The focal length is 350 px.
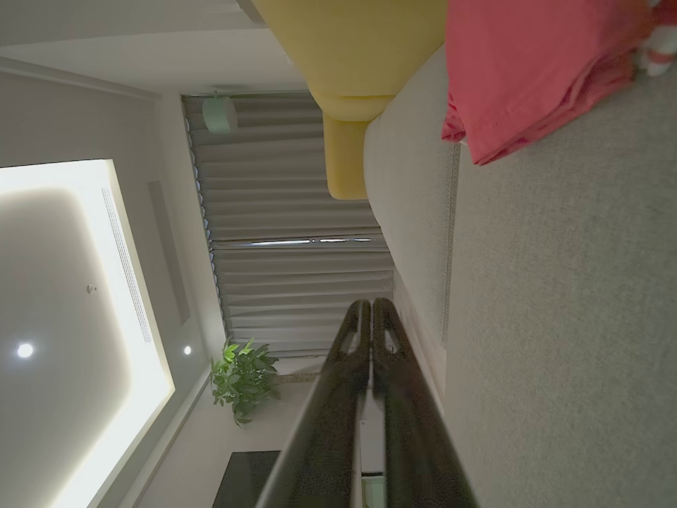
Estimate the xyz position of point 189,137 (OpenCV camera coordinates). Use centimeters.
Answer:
(-143.5, -112.4, 356.7)

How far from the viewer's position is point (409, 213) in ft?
2.346

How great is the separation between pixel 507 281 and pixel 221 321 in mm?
4217

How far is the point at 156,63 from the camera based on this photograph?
2.206 m

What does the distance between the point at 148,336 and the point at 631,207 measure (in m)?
3.764

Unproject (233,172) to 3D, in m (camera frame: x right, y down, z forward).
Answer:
(-1.053, -0.814, 3.667)

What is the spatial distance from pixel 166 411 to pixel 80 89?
2742 mm

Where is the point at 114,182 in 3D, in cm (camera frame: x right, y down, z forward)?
(-176.7, -56.2, 291.9)

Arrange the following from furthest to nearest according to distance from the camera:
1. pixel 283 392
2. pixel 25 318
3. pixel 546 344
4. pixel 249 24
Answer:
pixel 283 392 > pixel 25 318 > pixel 249 24 > pixel 546 344

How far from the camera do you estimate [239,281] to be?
402.2cm

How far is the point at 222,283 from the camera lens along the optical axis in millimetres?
4043

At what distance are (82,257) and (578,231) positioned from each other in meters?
3.297

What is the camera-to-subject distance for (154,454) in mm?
2915

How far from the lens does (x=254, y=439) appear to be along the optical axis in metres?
3.050

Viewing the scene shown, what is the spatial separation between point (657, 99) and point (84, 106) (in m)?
3.314

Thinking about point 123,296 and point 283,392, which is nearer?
point 123,296

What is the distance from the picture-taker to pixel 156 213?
3.484 meters

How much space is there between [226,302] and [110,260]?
1.360 m

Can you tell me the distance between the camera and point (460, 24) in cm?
19.0

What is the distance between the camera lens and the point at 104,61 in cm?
210.3

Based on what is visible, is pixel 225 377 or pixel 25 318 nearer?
pixel 25 318

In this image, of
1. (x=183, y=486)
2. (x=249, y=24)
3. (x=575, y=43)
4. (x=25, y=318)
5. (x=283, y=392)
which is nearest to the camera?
(x=575, y=43)

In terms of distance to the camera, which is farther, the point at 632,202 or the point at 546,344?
the point at 546,344
